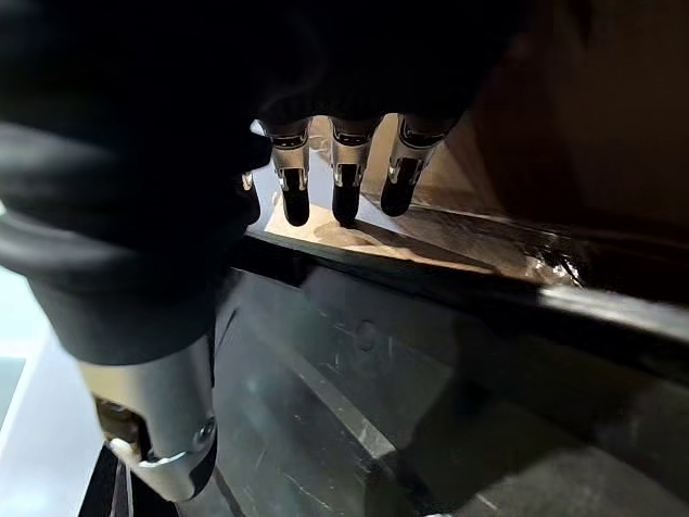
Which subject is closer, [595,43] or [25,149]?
[25,149]

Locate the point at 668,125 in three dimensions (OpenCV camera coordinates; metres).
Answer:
(0.070, -0.029, 0.078)

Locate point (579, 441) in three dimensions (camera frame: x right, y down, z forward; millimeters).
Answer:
(47, 37, 70)

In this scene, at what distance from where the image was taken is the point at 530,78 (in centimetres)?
9.1

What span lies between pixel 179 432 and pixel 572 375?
83mm

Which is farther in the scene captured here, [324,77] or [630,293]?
[630,293]

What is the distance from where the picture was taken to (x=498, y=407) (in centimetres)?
8.1

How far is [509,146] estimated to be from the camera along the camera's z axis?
0.353 ft

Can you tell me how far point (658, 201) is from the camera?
0.291ft

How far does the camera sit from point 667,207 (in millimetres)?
88

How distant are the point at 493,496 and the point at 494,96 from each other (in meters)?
0.102

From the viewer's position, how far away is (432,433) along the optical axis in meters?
0.090

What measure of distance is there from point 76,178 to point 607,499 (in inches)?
4.04

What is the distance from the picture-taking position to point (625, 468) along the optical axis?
64 mm

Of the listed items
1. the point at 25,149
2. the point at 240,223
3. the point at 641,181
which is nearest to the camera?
the point at 25,149

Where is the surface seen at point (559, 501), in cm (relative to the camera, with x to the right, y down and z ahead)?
(4.4, 4.9, 6.9)

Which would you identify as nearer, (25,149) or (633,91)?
(25,149)

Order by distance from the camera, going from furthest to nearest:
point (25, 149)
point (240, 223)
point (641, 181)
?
point (641, 181)
point (240, 223)
point (25, 149)

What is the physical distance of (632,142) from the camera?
85 mm

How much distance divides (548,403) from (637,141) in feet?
0.209

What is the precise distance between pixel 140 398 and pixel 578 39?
117 mm

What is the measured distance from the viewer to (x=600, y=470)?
0.066 meters

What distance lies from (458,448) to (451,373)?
0.059 ft
